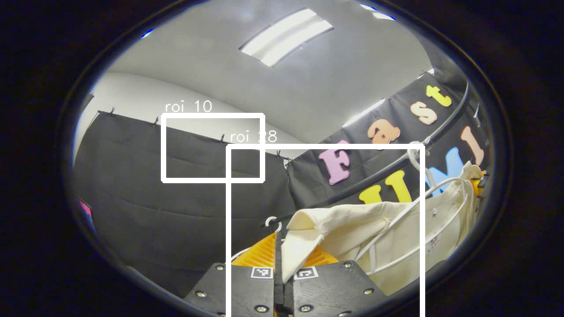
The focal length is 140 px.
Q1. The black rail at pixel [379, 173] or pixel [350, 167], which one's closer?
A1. The black rail at pixel [379, 173] is the nearer one.

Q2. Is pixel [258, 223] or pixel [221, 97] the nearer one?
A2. Pixel [258, 223] is nearer the lens.

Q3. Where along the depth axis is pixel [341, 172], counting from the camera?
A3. Roughly 101.3 cm from the viewpoint.

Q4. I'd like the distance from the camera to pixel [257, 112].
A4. Around 211.2 cm.

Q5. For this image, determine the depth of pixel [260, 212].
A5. Maybe 89.9 cm.

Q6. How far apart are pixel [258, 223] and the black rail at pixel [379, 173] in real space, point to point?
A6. Just about 82.7 cm.

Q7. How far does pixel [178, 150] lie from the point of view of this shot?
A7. 74.7 cm.

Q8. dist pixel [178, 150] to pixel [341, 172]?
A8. Straight line: 118.6 cm.

